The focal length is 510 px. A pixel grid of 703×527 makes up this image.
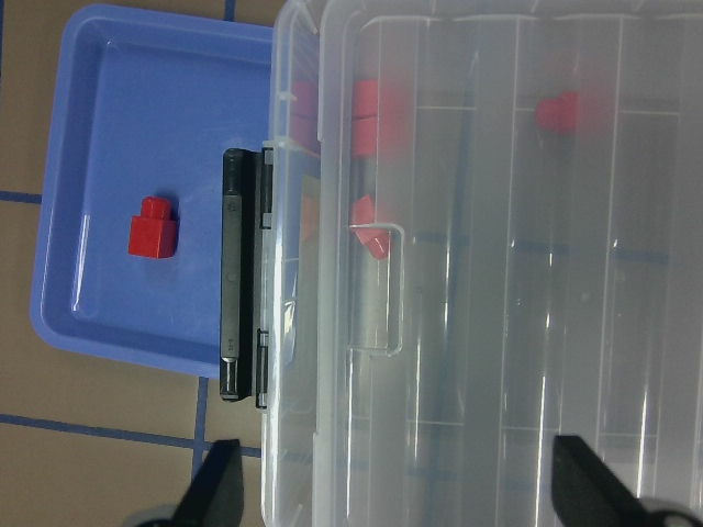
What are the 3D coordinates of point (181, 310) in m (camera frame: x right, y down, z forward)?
(-0.173, 0.045, 0.510)

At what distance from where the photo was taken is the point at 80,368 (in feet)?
1.721

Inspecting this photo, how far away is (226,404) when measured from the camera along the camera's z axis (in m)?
0.516

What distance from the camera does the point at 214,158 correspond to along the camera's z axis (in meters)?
0.498

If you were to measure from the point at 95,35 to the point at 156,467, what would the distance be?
432 millimetres

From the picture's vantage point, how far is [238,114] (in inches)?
19.38

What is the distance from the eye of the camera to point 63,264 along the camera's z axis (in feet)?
1.654

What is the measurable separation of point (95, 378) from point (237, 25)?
376mm

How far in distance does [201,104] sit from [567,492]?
467 millimetres

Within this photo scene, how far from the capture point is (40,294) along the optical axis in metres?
0.492

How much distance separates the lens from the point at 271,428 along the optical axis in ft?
1.109

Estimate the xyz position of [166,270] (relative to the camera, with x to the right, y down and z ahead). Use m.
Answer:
(-0.188, 0.005, 0.509)

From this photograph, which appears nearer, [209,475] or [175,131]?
[209,475]

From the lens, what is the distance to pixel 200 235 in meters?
0.504

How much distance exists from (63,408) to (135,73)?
35.2 centimetres

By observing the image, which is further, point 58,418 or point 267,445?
point 58,418

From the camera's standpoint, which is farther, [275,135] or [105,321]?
[105,321]
